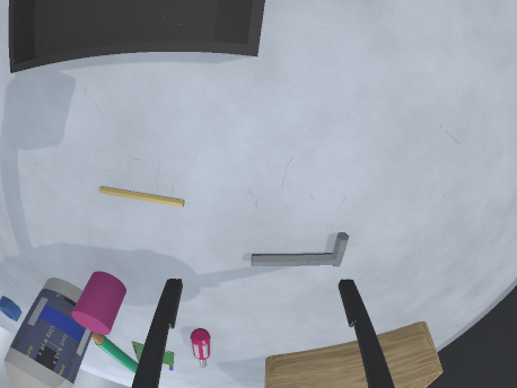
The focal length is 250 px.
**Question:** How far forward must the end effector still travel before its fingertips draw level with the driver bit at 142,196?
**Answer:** 24 mm

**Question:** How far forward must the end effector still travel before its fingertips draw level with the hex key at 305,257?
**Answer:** 20 mm

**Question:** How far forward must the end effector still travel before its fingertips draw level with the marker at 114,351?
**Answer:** 22 mm

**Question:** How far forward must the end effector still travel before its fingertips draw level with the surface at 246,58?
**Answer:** 26 mm

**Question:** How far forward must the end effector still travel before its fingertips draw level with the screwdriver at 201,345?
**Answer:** 10 mm

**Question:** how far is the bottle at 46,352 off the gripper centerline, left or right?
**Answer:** 171 mm to the left

